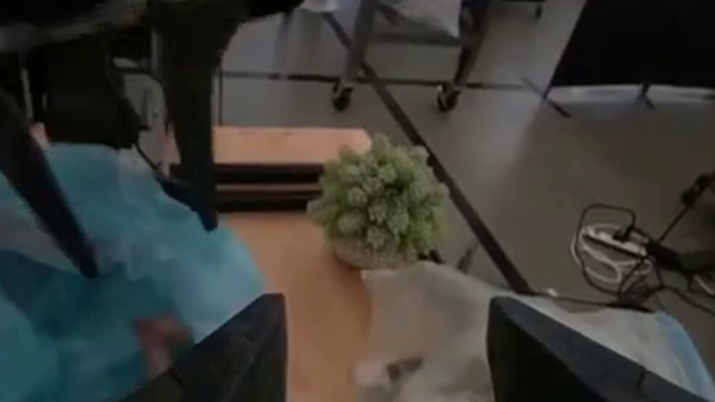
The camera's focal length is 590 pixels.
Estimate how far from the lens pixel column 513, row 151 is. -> 2.74 m
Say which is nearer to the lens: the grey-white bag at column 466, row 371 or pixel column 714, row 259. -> The grey-white bag at column 466, row 371
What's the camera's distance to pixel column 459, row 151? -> 2.63 m
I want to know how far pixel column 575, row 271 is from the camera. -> 2.12 m
